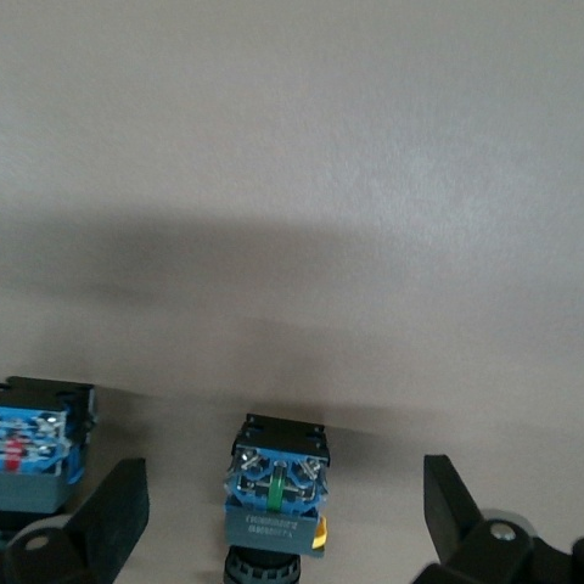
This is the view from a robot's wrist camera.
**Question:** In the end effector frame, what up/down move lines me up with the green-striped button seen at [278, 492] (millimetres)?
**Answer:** 13 millimetres down relative to the gripper axis.

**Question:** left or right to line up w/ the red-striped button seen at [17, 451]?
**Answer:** It's left for the red-striped button seen at [17, 451].

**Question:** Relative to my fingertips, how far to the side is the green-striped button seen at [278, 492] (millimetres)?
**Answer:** It comes to 3 millimetres left.

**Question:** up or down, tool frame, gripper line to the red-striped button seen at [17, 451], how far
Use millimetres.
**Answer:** Shift 5 millimetres up to line up.

